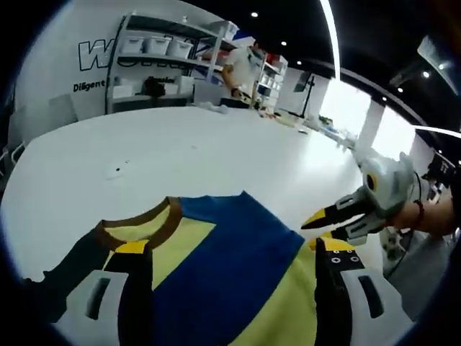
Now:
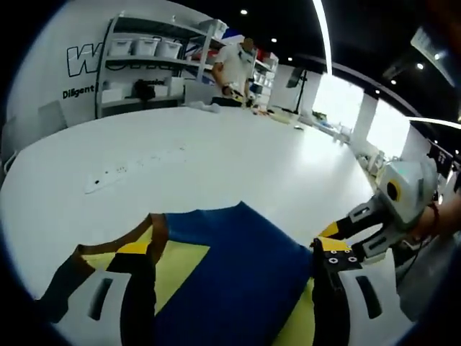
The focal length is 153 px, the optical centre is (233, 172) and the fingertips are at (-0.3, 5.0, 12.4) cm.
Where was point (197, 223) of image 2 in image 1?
[206, 206]
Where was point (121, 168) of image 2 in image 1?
[136, 159]
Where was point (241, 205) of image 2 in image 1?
[244, 194]
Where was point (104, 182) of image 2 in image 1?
[122, 171]
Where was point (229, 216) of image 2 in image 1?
[233, 203]
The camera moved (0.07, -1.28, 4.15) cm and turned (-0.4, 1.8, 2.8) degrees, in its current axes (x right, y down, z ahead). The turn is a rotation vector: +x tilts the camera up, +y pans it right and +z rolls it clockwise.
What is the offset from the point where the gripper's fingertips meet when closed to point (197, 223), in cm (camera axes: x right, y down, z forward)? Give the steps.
In image 1: (206, 206)
Lens distortion: small
Without the rotation = (206, 206) rotated by (0.4, -1.8, -2.8) degrees = (203, 206)
Shift in y = 206 - 223 = -17 px
Pixels from centre = 206 - 172 = 34 px
Depth = (focal length * move down - pixels from centre * move ahead) / shift = (153 * (-1.28) - 34 * 4.15) / (-17) = (-195.84 - 141.1) / (-17) = -336.94 / (-17) = 19.8 cm
Right of the camera ≈ -5.1 cm
Down from the camera ≈ 6.9 cm
Offset = (right, down, depth) - fingertips = (-5.1, 6.9, 19.8) - (-0.3, 5.0, 12.4) = (-4.8, 1.9, 7.4) cm
Between the fingers? no
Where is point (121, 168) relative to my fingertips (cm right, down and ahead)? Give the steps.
In image 1: (136, 159)
Lens distortion: too large to triangulate
Depth by eye ≈ 25.0 cm
Right of the camera ≈ -22.9 cm
Down from the camera ≈ -0.9 cm
Offset = (right, down, depth) - fingertips = (-22.9, -0.9, 25.0) - (-0.3, 5.0, 12.4) = (-22.6, -5.9, 12.6) cm
Between the fingers? no
